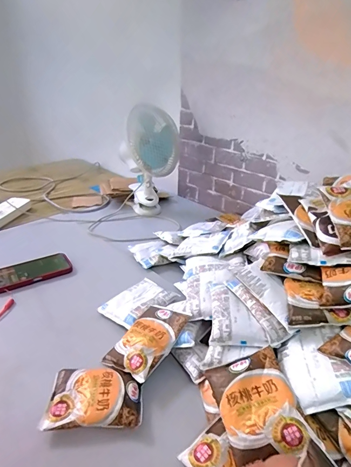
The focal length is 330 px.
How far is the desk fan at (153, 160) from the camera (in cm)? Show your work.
Edges: (160, 108), (135, 212)
Real size ≈ 34.1 cm
Size in the image = √((160 − 135)² + (212 − 108)²) = 107 px
Distance = focal length × real size ÷ size in the image = 330 × 34.1 ÷ 107 = 105.2 cm
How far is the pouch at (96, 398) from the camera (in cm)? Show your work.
Edges: (40, 421), (142, 417)
Real size ≈ 13.8 cm
Size in the image = √((142 − 40)² + (421 − 417)²) = 102 px
Distance = focal length × real size ÷ size in the image = 330 × 13.8 ÷ 102 = 44.6 cm
